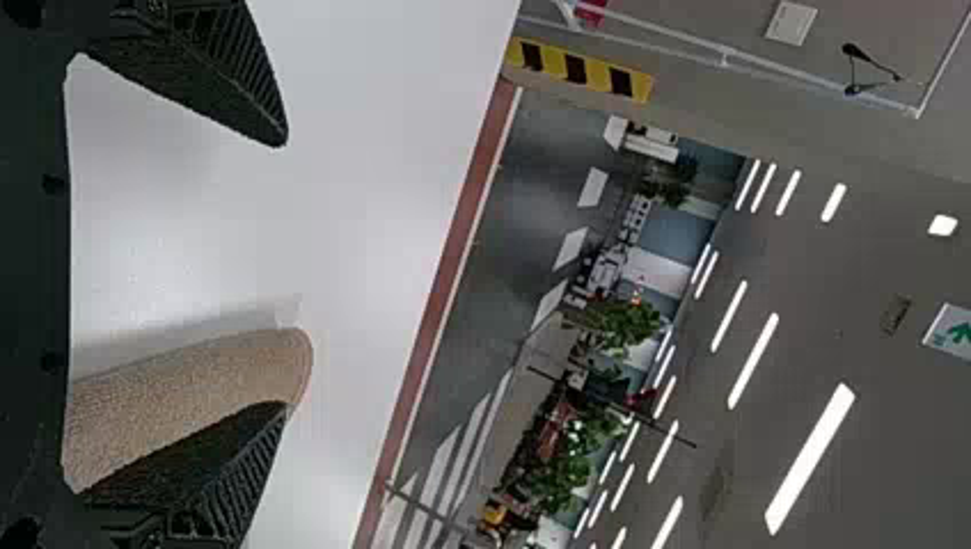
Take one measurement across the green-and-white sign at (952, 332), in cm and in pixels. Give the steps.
Physical size ≈ 22.0 cm
Edge pixels: (946, 350), (961, 306)
Size in pixels = √((961 - 946)² + (350 - 306)²) = 46 px
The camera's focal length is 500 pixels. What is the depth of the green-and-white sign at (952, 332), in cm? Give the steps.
Distance from the camera = focal length × physical size / size in pixels = 500 × 22.0 / 46 = 239.1 cm
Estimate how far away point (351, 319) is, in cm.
42.9
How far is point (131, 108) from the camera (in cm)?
19.9
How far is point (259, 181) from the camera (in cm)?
27.5
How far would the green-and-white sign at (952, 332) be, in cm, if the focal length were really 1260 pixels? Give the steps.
Distance from the camera = focal length × physical size / size in pixels = 1260 × 22.0 / 46 = 602.6 cm
